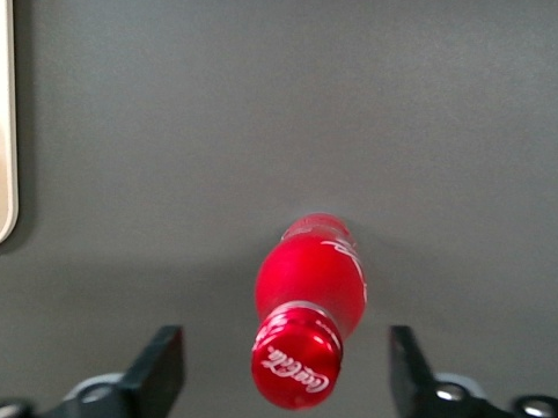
Prompt: Point to a bottle, then give the depth in centimeters.
Response: (x=309, y=305), 14.2 cm

Prompt: Find the distance between the spot at (x=159, y=174) and the camera. Use a full sentence.
Response: From where the picture was taken, the spot at (x=159, y=174) is about 31.6 cm away.

